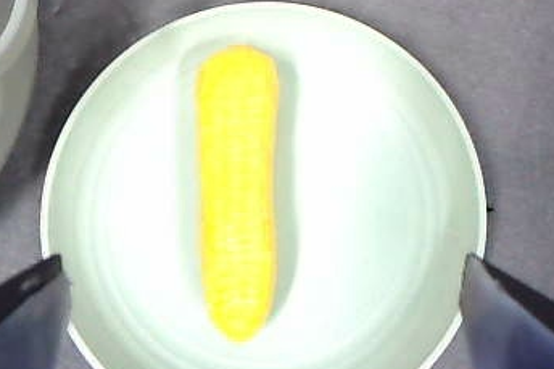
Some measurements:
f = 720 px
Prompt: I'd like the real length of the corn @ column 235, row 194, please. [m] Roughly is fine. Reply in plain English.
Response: Judging from the image, the corn @ column 235, row 194 is about 0.13 m long.

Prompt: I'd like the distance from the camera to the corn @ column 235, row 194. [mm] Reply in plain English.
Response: Measured from the camera, the corn @ column 235, row 194 is 316 mm away.

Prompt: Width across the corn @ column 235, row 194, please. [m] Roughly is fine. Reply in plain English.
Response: Edge to edge, the corn @ column 235, row 194 spans 0.03 m.

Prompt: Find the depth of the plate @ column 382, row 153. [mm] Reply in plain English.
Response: The plate @ column 382, row 153 sits 353 mm from the camera.

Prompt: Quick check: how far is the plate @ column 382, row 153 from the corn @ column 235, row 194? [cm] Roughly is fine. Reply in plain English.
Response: As the crow flies, the plate @ column 382, row 153 to the corn @ column 235, row 194 is 8 cm.

